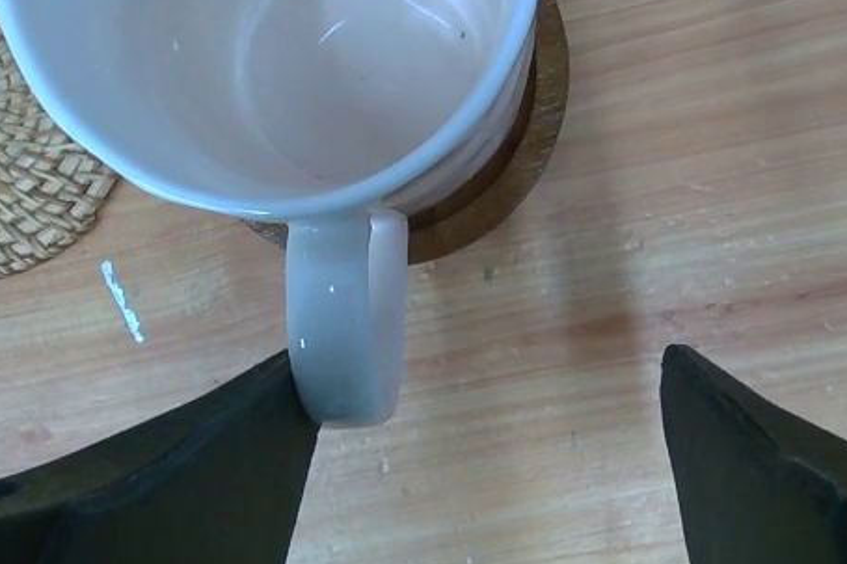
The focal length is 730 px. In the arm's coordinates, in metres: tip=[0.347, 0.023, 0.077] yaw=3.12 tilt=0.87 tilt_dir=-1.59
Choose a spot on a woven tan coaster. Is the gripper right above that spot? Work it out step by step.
Woven tan coaster: pixel (19, 190)
Spot straight below the gripper: (497, 336)
Offset right in the picture ≈ -0.137 m
Offset up in the picture ≈ 0.041 m
Picture right, in the arm's axes = (cos(yaw), sin(yaw)) = (cos(3.12), sin(3.12)) = (-1.000, 0.022)
Picture up, in the arm's axes = (-sin(yaw), cos(yaw)) = (-0.022, -1.000)
Move = offset right * picture right + offset up * picture up = -0.137 * (-1.000, 0.022) + 0.041 * (-0.022, -1.000) = (0.136, -0.044) m
Target = tip + move = (0.347, 0.023) + (0.136, -0.044) = (0.483, -0.021) m
Distance to move = sqrt(0.136^2 + (-0.044)^2) = 0.143 m
Lined up (within 0.02 m)? 0.143 >= 0.02, so no
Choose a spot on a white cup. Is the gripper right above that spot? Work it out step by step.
White cup: pixel (276, 21)
Spot straight below the gripper: (497, 336)
Offset right in the picture ≈ -0.061 m
Offset up in the picture ≈ 0.088 m
Picture right, in the arm's axes = (cos(yaw), sin(yaw)) = (cos(3.12), sin(3.12)) = (-1.000, 0.022)
Picture up, in the arm's axes = (-sin(yaw), cos(yaw)) = (-0.022, -1.000)
Move = offset right * picture right + offset up * picture up = -0.061 * (-1.000, 0.022) + 0.088 * (-0.022, -1.000) = (0.059, -0.089) m
Target = tip + move = (0.347, 0.023) + (0.059, -0.089) = (0.406, -0.066) m
Distance to move = sqrt(0.059^2 + (-0.089)^2) = 0.107 m
Lined up (within 0.02 m)? 0.107 >= 0.02, so no
